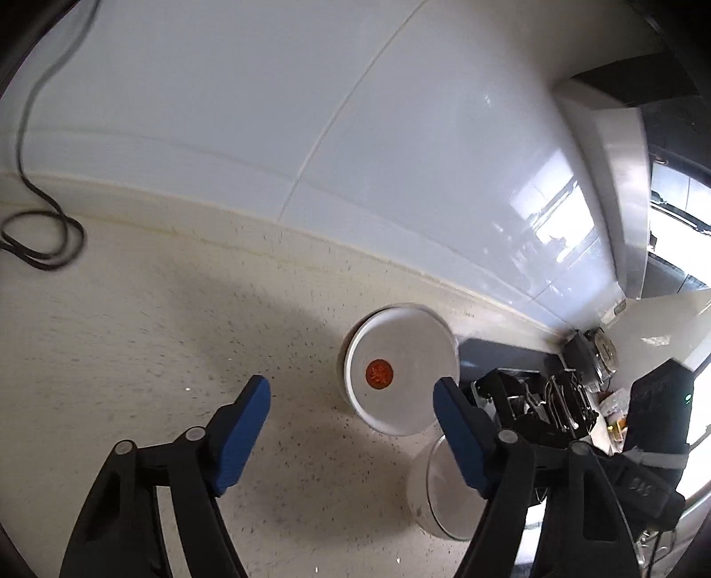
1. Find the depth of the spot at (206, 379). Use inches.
6.7 in
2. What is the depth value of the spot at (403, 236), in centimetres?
33.2 cm
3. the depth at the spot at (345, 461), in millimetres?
183 mm
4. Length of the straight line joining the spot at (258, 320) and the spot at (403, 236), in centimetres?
20.6 cm
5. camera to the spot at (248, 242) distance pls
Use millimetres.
273 mm
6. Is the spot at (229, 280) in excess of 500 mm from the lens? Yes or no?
no
